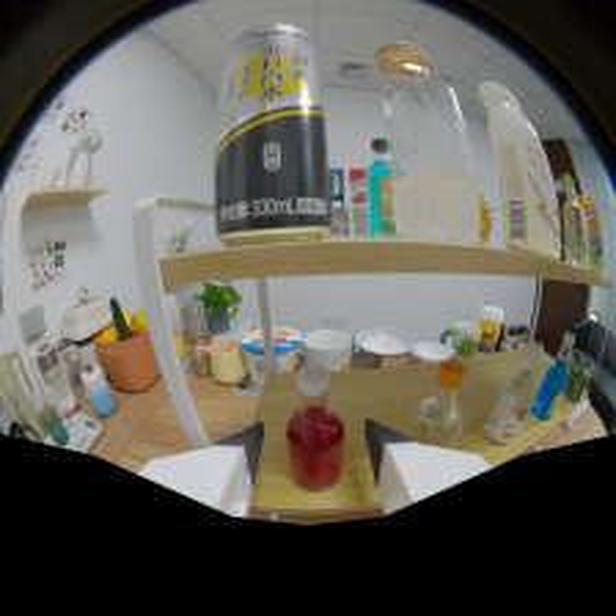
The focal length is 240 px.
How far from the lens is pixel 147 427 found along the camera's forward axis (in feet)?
1.22

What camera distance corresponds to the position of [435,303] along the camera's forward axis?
6.458 feet

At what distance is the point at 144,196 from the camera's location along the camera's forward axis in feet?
2.95

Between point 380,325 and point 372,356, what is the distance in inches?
62.70

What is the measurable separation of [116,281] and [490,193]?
2.96m

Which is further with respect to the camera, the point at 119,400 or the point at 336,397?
the point at 119,400

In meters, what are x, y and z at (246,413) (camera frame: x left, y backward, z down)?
(0.127, -0.449, 0.214)

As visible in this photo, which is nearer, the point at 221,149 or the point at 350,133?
the point at 221,149

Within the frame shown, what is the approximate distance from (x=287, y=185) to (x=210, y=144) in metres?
2.15

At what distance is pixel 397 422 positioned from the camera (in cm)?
20.7

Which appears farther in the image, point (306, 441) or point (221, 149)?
point (306, 441)

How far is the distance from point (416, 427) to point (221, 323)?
4.153ft

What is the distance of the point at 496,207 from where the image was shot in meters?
1.67

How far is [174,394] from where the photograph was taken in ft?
0.30

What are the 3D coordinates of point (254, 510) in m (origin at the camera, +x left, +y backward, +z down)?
(0.040, -0.128, 0.150)

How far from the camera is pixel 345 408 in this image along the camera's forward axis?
237 millimetres

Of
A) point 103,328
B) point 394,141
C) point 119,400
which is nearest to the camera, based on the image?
point 394,141

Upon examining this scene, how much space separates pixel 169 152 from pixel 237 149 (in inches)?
59.58

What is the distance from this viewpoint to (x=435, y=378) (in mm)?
271

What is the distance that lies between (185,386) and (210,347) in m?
0.51

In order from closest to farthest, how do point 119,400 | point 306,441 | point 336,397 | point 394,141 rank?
point 394,141 → point 306,441 → point 336,397 → point 119,400

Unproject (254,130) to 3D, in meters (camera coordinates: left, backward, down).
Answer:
(0.021, -0.072, -0.070)

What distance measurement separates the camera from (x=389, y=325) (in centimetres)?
203.4
